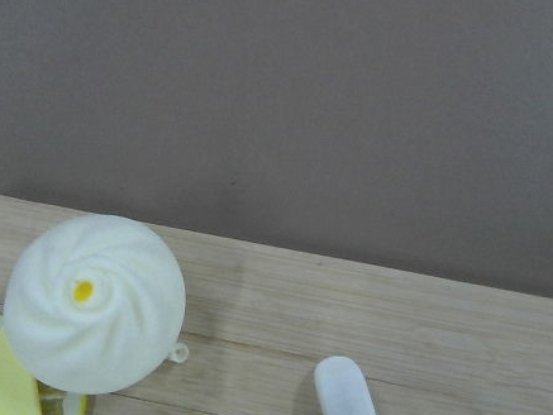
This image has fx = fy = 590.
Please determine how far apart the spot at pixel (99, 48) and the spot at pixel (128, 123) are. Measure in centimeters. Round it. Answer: Approx. 4 centimeters.
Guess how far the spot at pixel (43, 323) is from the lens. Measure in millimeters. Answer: Approx. 178 millimeters.
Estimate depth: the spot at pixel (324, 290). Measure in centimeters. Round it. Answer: Approx. 22 centimeters.
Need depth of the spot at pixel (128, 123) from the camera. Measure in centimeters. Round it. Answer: Approx. 25 centimeters.
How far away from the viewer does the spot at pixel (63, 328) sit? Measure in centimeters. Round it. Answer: Approx. 18 centimeters.
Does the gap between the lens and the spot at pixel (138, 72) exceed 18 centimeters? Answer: Yes.
